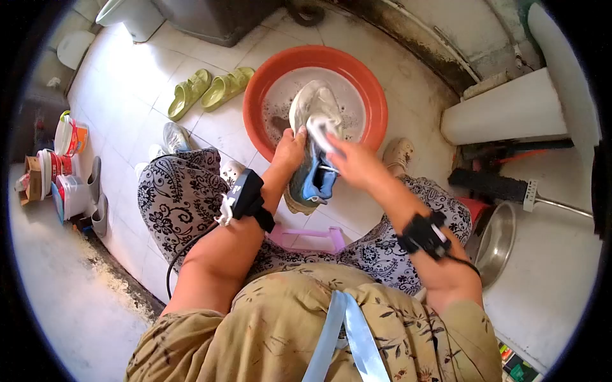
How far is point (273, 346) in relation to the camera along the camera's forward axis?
127mm

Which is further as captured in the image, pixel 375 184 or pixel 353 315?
pixel 375 184

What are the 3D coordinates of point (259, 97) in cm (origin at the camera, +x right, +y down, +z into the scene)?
(-16.6, -30.8, 58.5)

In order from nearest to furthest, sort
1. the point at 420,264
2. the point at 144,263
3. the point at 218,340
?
the point at 218,340 → the point at 420,264 → the point at 144,263

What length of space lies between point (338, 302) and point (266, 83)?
2.107ft

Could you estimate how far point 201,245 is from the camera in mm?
230

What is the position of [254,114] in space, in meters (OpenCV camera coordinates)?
(-0.177, -0.245, 0.583)

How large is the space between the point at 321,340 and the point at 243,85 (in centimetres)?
79.1

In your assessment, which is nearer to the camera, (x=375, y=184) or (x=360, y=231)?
(x=375, y=184)

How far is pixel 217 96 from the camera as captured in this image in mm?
654

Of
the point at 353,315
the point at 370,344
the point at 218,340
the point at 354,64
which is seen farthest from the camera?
the point at 354,64

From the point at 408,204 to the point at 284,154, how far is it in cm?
22.7

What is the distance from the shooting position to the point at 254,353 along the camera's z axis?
0.116 meters

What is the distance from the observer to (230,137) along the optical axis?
0.702m

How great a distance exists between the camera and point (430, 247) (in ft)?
0.669

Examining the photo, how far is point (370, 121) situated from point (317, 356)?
67.6 cm

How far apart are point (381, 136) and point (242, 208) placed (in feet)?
1.664

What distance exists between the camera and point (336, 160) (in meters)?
0.334

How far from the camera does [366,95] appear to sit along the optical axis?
2.044 feet

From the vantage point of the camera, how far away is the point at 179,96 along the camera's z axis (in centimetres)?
62.8

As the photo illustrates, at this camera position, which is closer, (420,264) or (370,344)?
(370,344)

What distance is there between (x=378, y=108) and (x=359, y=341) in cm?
64.9

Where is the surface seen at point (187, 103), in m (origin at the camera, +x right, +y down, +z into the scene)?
(-0.492, -0.351, 0.627)
